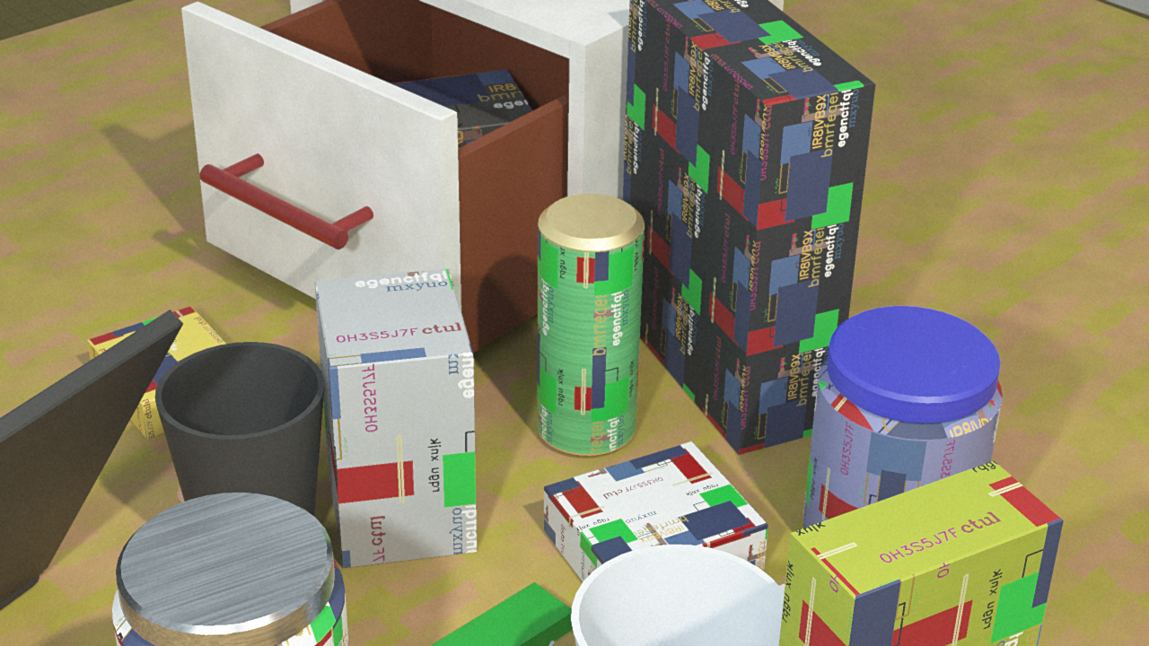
Tell me how far it is between the cup at pixel (240, 406) and the jar at pixel (899, 407). Report lengths in millimetres.
318 mm
Estimate the distance between the camera and the cup at pixel (240, 406). Report lengths in millimetres.
911 mm
How far off is the jar at pixel (899, 407) from whoever took this picture? Report lengths in millimetres.
843 mm
what is distance between the point at (146, 574) and the can at pixel (589, 323)
Report lengths in millimetres.
320 mm
How far does the camera sit from the point at (235, 96)? Report lengths in millimetres.
1053 mm
Give me the depth of the can at pixel (589, 323). Report lengths in millimetres.
933 mm
